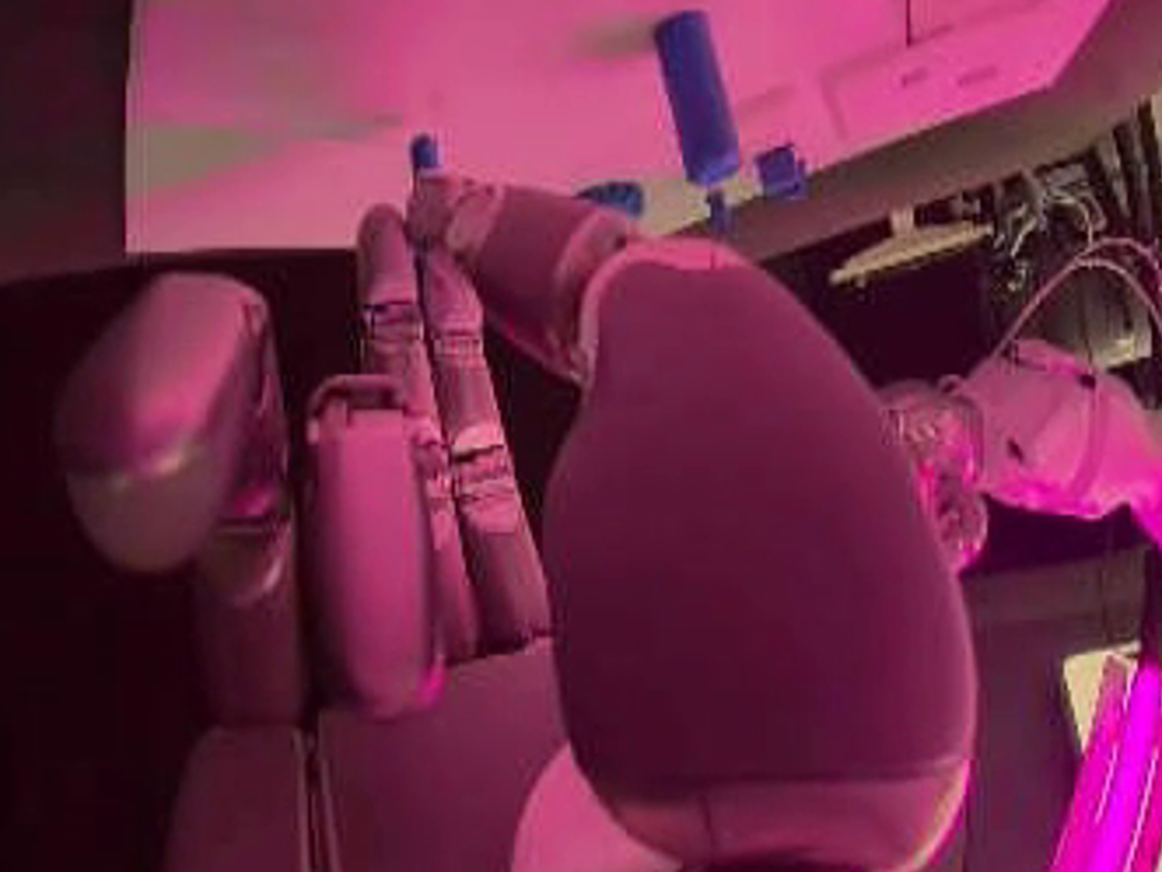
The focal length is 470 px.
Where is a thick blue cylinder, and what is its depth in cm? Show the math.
Pixel: (708, 138)
Edges: (679, 16), (717, 180)
Size in the image = √((717 - 679)² + (180 - 16)²) = 168 px
Real size ≈ 3.9 cm
Depth = focal length · real size / size in the image = 470 · 3.9 / 168 = 10.9 cm
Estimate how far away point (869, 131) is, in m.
0.241
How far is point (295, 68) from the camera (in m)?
0.099
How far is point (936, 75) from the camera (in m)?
0.169
